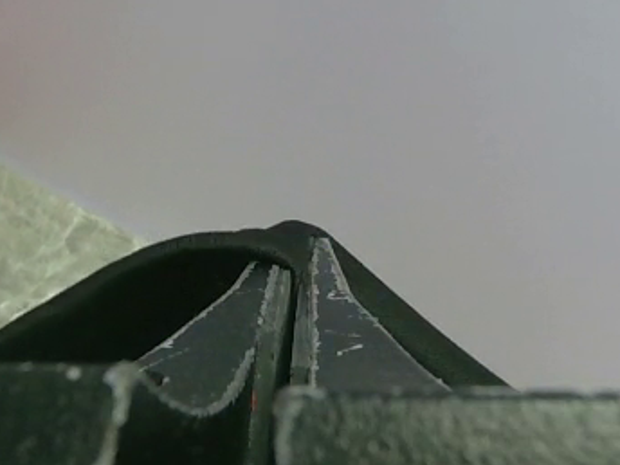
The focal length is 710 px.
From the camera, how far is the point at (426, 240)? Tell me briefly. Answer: Estimated at 31.6 inches.
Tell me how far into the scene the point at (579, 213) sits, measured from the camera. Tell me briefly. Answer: The camera is 30.0 inches from the point at (579, 213).
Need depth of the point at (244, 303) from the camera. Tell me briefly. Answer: Roughly 4.1 inches from the viewpoint.
